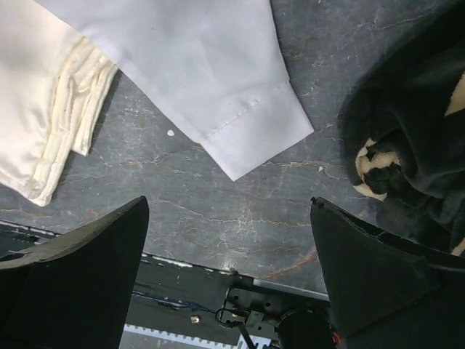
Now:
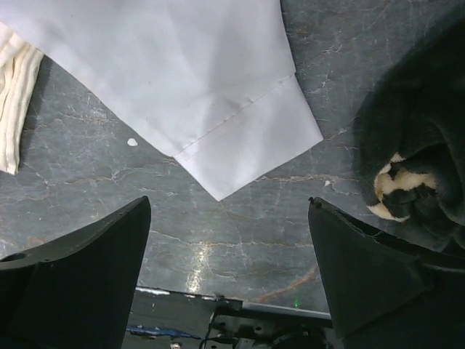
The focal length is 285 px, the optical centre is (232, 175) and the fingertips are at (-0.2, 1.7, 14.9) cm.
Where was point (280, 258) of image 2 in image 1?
[285, 236]
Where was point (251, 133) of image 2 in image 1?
[258, 125]
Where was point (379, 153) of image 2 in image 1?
[355, 137]
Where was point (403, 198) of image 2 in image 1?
[379, 175]
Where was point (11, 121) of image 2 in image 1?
[91, 114]
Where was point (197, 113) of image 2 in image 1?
[218, 110]
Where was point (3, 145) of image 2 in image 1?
[83, 132]
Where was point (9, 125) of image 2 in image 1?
[89, 117]
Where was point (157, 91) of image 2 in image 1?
[190, 94]
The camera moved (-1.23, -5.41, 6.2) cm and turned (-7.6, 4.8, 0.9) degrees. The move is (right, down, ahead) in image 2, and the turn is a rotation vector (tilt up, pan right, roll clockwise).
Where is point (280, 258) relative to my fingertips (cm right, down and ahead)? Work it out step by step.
Same point in image 1: (285, 236)
Lens distortion: small
With the camera's turn undone = (285, 236) rotated by (7.6, -4.8, -0.9) degrees = (260, 196)
Disparity in y = 196 - 258 = -62 px
Pixels from centre = 196 - 175 = 21 px
Depth = (focal length * move down - pixels from centre * move ahead) / disparity = (285 * (-5.41) - 21 * 6.2) / (-62) = (-1541.85 - 130.2) / (-62) = -1672.05 / (-62) = 27.0 cm
Right of the camera = (x - centre x) * depth / focal length = (280 - 232) * 27.0 / 285 = 4.5 cm
Down from the camera = (y - centre y) * depth / focal length = (258 - 175) * 27.0 / 285 = 7.9 cm
From the fingertips = (right, down, depth) - fingertips = (4.5, 7.9, 27.0) - (-0.2, 1.7, 14.9) = (4.7, 6.2, 12.1) cm
Is that point where the fingertips would close? no
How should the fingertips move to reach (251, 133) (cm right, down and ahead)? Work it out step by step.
Same point in image 1: (258, 125)
Lens distortion: small
With the camera's turn undone = (258, 125) rotated by (7.6, -4.8, -0.9) degrees = (233, 85)
Disparity in y = 85 - 133 = -48 px
Pixels from centre = 85 - 175 = -90 px
Depth = (focal length * move down - pixels from centre * move ahead) / disparity = (285 * (-5.41) - (-90) * 6.2) / (-48) = (-1541.85 - (-558)) / (-48) = -983.85 / (-48) = 20.5 cm
Right of the camera = (x - centre x) * depth / focal length = (251 - 232) * 20.5 / 285 = 1.4 cm
Down from the camera = (y - centre y) * depth / focal length = (133 - 175) * 20.5 / 285 = -3.0 cm
From the fingertips = (right, down, depth) - fingertips = (1.4, -3.0, 20.5) - (-0.2, 1.7, 14.9) = (1.6, -4.7, 5.6) cm
Is that point where the fingertips would close? no
